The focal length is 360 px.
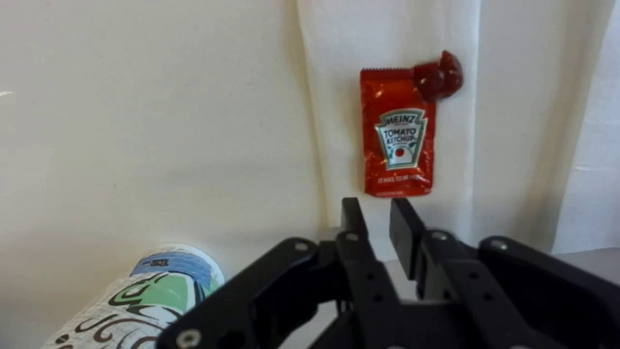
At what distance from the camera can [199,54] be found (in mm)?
180

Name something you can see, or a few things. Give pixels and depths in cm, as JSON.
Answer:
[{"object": "ketchup blob", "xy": [443, 77], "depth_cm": 17.0}, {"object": "ketchup sachet", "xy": [398, 133], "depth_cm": 18.6}]

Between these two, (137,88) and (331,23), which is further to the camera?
(137,88)

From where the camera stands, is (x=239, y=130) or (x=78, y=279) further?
(x=78, y=279)

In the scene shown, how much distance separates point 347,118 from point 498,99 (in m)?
0.075

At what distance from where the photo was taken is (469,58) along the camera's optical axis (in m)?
0.170

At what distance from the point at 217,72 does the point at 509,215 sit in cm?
18.0

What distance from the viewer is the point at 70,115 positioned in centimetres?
19.9

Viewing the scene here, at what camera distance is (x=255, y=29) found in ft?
0.566

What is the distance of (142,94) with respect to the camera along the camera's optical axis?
191mm

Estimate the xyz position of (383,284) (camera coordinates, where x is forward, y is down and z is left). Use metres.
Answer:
(0.094, 0.029, -0.019)

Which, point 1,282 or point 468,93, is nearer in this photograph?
point 468,93

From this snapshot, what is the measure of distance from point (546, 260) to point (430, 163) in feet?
0.285

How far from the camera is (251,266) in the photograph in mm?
110

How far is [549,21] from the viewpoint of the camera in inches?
6.33

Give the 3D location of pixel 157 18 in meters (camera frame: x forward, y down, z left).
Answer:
(0.174, -0.078, 0.076)

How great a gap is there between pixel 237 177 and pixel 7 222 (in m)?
0.161

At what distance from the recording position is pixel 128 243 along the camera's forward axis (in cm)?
23.3
